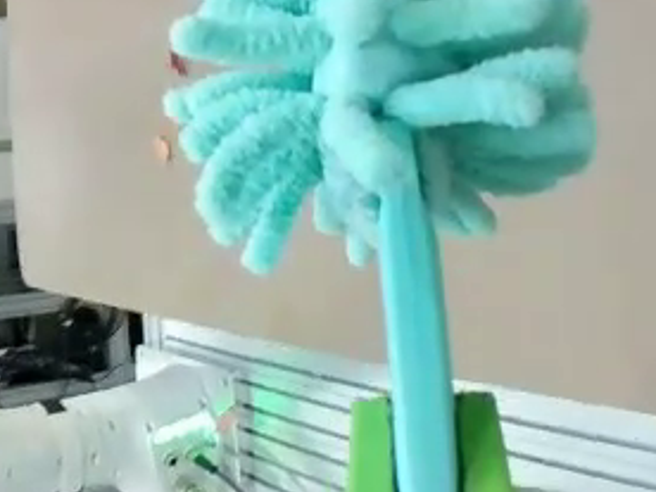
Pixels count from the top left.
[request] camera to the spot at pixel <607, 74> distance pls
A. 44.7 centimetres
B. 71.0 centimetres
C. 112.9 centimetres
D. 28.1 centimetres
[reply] A
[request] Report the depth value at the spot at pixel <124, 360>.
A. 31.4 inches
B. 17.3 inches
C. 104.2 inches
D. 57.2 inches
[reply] C
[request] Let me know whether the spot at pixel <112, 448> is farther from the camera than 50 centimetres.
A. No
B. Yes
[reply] B
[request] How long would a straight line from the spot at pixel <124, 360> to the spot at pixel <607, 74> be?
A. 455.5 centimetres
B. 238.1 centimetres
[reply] B
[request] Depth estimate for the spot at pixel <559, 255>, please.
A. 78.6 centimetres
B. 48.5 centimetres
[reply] B
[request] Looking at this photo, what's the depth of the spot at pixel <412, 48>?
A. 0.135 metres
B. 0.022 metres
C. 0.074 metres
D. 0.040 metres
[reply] A
